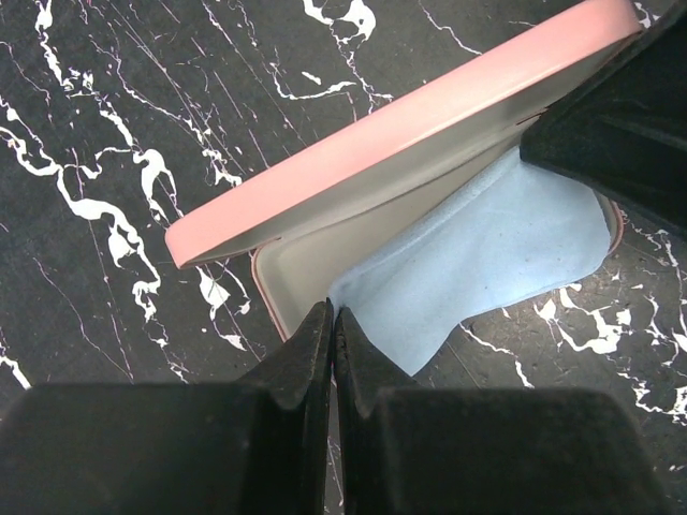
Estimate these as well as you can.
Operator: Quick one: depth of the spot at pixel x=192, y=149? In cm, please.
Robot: 22.3 cm.
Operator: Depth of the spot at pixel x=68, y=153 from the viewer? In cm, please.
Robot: 23.7 cm.
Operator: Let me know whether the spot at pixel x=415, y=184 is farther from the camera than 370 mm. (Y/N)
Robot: N.
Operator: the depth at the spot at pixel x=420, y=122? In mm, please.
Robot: 122 mm.
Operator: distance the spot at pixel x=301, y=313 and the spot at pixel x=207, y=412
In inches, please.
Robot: 7.6 in.
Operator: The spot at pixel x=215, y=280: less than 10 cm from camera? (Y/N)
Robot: N.
